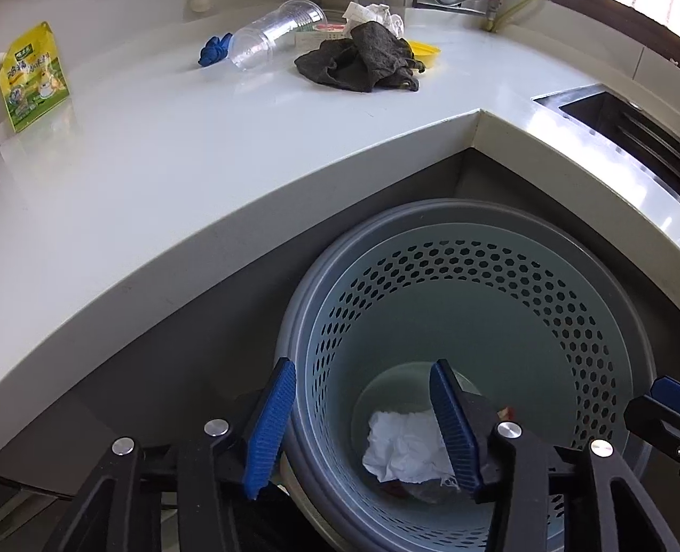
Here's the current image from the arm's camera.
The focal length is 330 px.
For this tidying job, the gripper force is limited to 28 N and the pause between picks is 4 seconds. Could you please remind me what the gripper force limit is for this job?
The gripper force is limited to 28 N.
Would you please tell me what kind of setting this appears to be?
It appears to be a kitchen, with a pale curved countertop and a metal sink.
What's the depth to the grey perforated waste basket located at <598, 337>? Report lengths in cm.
~20.8 centimeters
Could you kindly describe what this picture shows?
Black gripper parts with blue pads are seen above a grey bin holding crumpled white material, next to a white counter with a dark cloth, a clear plastic cup and a green and yellow packet on it.
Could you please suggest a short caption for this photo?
A robot's gripper reaches over a perforated bin beside a cluttered counter.
